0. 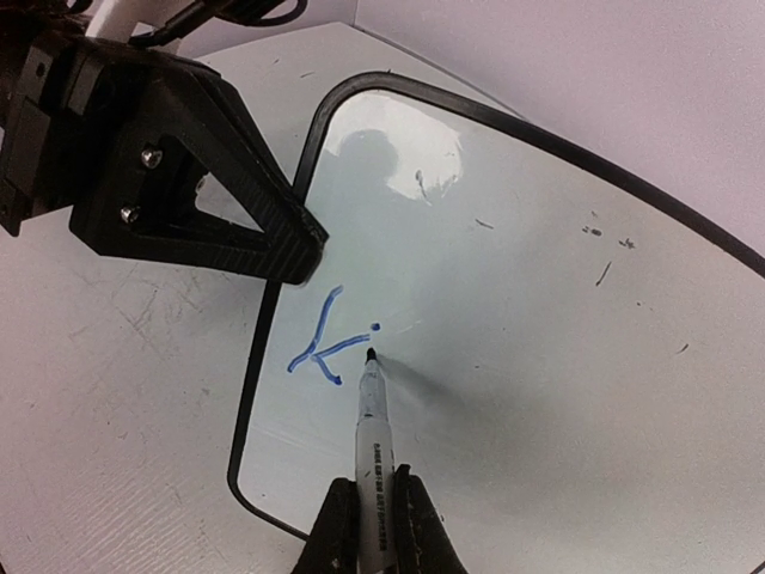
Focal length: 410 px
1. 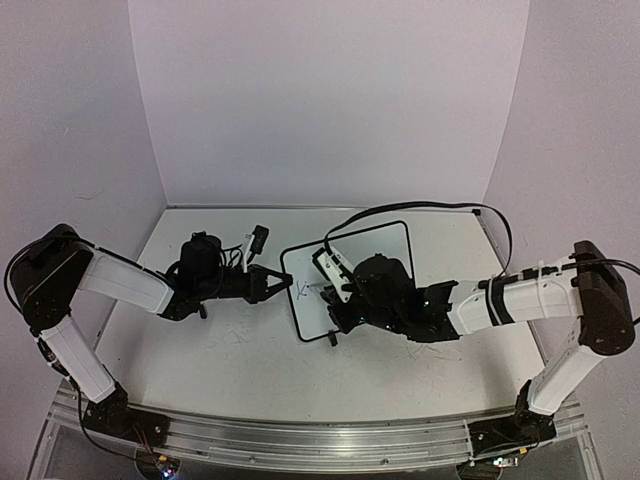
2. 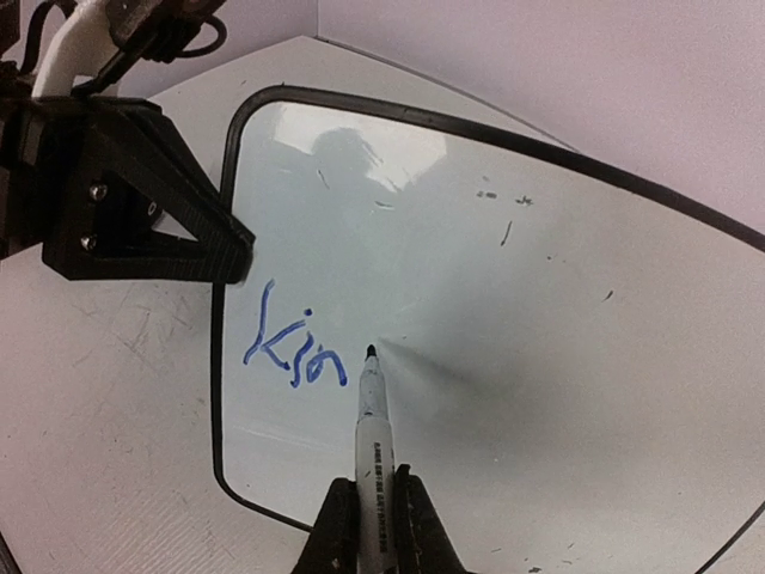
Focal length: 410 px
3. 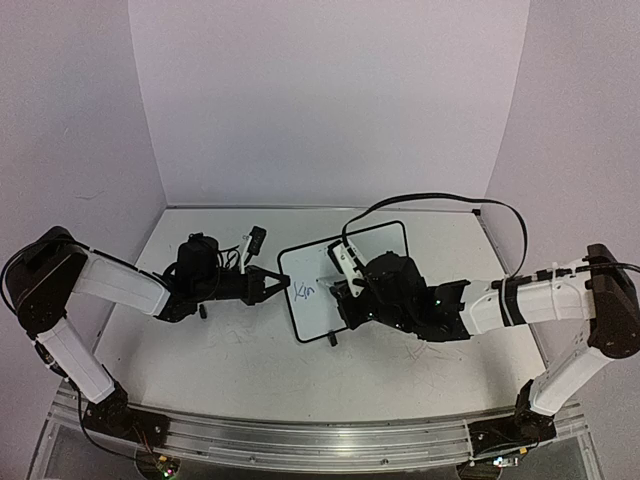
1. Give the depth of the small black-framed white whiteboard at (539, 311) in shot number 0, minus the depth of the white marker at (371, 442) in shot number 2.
2.1cm.
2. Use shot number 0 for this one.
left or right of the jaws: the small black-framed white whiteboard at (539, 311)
Right.
